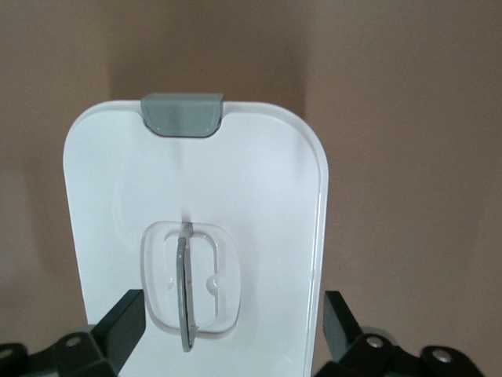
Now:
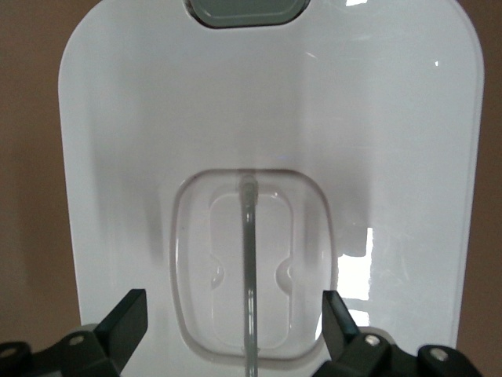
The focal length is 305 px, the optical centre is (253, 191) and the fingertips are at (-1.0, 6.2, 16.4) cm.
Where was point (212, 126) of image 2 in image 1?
[164, 195]
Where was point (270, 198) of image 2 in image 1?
[201, 239]
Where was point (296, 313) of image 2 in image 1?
[220, 307]
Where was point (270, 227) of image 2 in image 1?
[202, 256]
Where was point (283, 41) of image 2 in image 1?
[204, 148]
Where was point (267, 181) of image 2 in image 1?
[199, 229]
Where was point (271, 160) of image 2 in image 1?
[201, 218]
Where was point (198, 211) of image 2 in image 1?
[157, 243]
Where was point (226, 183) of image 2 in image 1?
[174, 228]
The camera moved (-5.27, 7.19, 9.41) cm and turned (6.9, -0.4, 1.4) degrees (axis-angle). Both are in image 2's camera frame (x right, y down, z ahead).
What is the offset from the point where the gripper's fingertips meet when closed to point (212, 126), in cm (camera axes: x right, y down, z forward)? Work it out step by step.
Match in image 1: (164, 195)
Lens distortion: small
Corrected for the turn = (164, 195) rotated by (-6.9, 0.4, -1.4) degrees = (166, 234)
Shift in y = 234 − 126 = 108 px
Pixels from centre = 234 − 191 = 43 px
Depth = (focal length × move down − pixels from centre × move ahead) / shift = (305 × 7.19 − 43 × 9.41) / 108 = (2192.95 − 404.63) / 108 = 1788.32 / 108 = 16.6 cm
Right of the camera = (x − centre x) × depth / focal length = (212 − 253) × 16.6 / 305 = -2.2 cm
Down from the camera = (y − centre y) × depth / focal length = (126 − 191) × 16.6 / 305 = -3.5 cm
Offset = (right, down, depth) − fingertips = (-2.2, -3.5, 16.6) − (-1.0, 6.2, 16.4) = (-1.2, -9.7, 0.2) cm
Between the fingers? no
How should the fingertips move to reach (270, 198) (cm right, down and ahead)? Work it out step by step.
Match in image 1: (201, 239)
Lens distortion: small
Corrected for the turn = (201, 239) rotated by (-6.9, 0.4, -1.4) degrees = (203, 279)
Shift in y = 279 − 198 = 81 px
Pixels from centre = 279 − 191 = 88 px
Depth = (focal length × move down − pixels from centre × move ahead) / shift = (305 × 7.19 − 88 × 9.41) / 81 = (2192.95 − 828.08) / 81 = 1364.87 / 81 = 16.9 cm
Right of the camera = (x − centre x) × depth / focal length = (270 − 253) × 16.9 / 305 = 0.9 cm
Down from the camera = (y − centre y) × depth / focal length = (198 − 191) × 16.9 / 305 = 0.4 cm
Offset = (right, down, depth) − fingertips = (0.9, 0.4, 16.9) − (-1.0, 6.2, 16.4) = (1.9, -5.8, 0.5) cm
Between the fingers? no
